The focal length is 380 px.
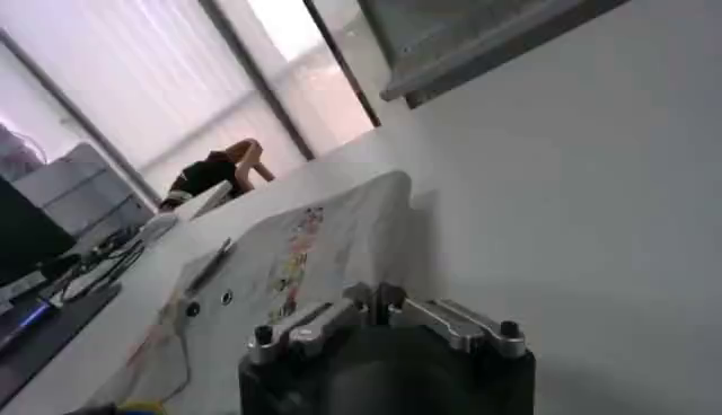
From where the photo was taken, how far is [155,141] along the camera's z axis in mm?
2253

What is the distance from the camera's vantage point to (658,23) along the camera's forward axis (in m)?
0.358

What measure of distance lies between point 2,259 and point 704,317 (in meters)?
1.139

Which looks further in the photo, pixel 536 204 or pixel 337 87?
pixel 337 87

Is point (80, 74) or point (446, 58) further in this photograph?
point (80, 74)

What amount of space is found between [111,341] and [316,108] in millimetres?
1547

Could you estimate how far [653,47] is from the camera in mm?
326

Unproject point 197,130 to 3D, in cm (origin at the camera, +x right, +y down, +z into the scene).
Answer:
(-95.9, -48.3, 212.9)

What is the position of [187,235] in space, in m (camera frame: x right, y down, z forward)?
(-0.354, 0.041, 0.742)

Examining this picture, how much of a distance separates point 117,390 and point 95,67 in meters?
2.329

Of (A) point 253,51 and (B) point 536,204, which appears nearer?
(B) point 536,204

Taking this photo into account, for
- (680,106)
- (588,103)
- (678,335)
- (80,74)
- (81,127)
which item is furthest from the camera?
(81,127)

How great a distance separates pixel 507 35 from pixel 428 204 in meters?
0.820

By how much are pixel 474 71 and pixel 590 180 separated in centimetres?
119.3

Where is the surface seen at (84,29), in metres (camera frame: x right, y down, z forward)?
(-1.468, -0.963, 1.928)

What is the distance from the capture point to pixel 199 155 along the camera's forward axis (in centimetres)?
223.1

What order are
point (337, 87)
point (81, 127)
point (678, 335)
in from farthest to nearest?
point (81, 127), point (337, 87), point (678, 335)

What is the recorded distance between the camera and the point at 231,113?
2011 millimetres

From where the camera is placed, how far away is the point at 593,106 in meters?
0.302

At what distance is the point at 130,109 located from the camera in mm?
2154

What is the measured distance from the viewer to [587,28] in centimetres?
44.7

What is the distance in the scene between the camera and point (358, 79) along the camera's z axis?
3.359 ft

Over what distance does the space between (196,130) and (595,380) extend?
2315 millimetres
